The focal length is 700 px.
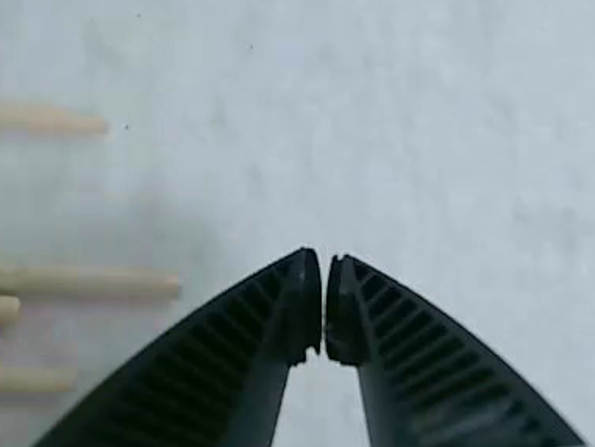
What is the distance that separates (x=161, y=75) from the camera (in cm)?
16.0

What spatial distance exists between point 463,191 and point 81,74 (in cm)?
9.3

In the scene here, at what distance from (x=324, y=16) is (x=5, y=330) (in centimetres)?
9.8

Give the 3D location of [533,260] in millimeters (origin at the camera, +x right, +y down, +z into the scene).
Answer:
(60, 9, 175)

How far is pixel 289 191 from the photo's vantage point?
0.163 meters

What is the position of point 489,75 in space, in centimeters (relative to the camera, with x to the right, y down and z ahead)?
(5.1, -3.9, 18.0)

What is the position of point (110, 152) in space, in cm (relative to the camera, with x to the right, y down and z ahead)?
(-4.0, -1.5, 15.6)

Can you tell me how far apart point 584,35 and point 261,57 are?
93 millimetres

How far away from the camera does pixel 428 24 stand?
0.177 m

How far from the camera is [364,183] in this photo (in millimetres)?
167

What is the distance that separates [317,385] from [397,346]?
62 mm

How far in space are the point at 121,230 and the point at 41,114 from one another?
0.030 meters

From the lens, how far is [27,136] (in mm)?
153

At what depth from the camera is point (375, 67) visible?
0.565 ft

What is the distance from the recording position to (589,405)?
17.6 centimetres

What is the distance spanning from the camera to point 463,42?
179mm

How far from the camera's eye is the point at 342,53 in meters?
0.171
